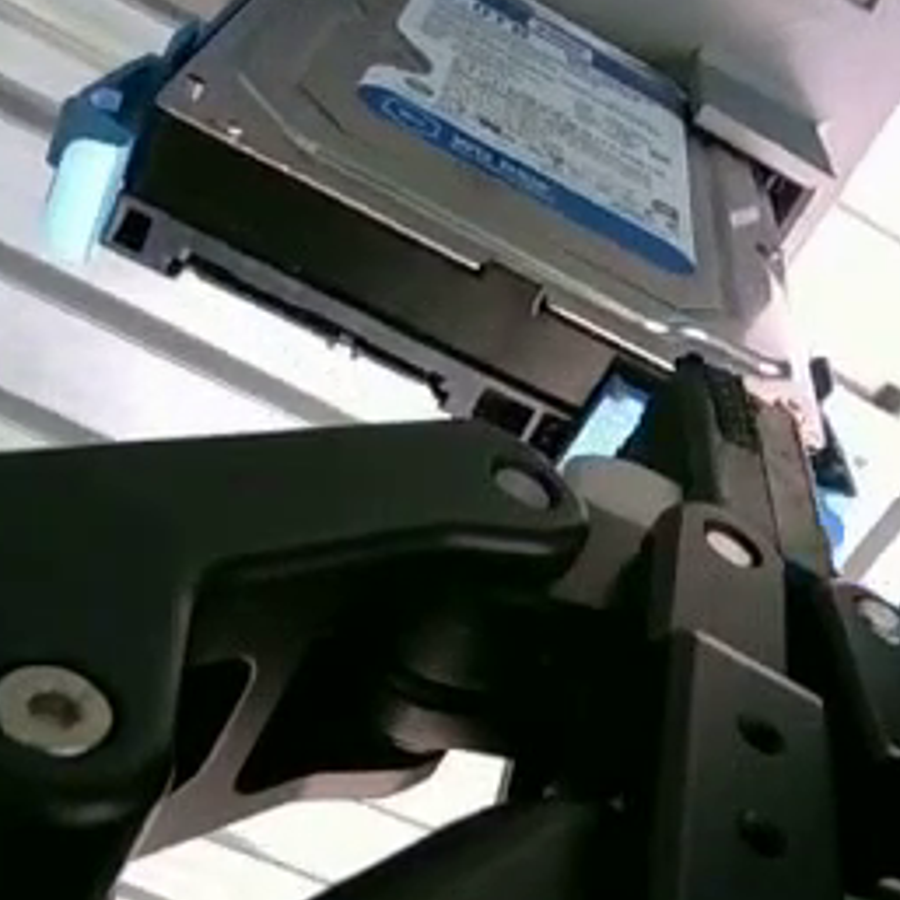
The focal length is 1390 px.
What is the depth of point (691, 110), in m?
0.292
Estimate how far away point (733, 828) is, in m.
0.086
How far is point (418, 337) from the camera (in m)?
0.188
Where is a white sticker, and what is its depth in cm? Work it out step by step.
Pixel: (530, 99)
Opposite edges: (401, 29), (686, 186)
Size in the image = √((686 − 401)² + (186 − 29)²) = 325 px
Physical size ≈ 5.6 cm
Depth = focal length × physical size / size in the image = 1390 × 5.6 / 325 = 24.0 cm
